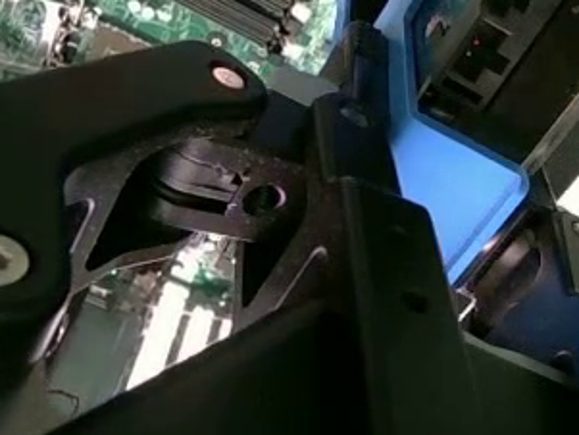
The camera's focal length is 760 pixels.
### Depth of point (541, 414) from the viewer?
A. 30.4 cm
B. 16.1 cm
C. 4.5 cm
D. 8.5 cm
D.

### Which is more close to camera, point (22, 410) or point (304, 183)?
A. point (304, 183)
B. point (22, 410)
B.

### Hey, which is nearer the camera, point (441, 432) or point (510, 274)?
A. point (441, 432)
B. point (510, 274)
A.

### What depth would a depth sensor at the camera report for point (397, 204)?
A. 20.0 cm
B. 9.6 cm
B.

### From point (510, 274), how far is point (441, 432)?
A. 11.2 cm
B. 3.7 cm
C. 6.4 cm
C.

### From the camera, how far is point (427, 307)?
A. 4.1 cm
B. 8.4 cm
B.

### Not the pixel distance, the real one: how far is point (304, 183) from point (427, 307)?
A. 2.2 cm
B. 3.5 cm
B.

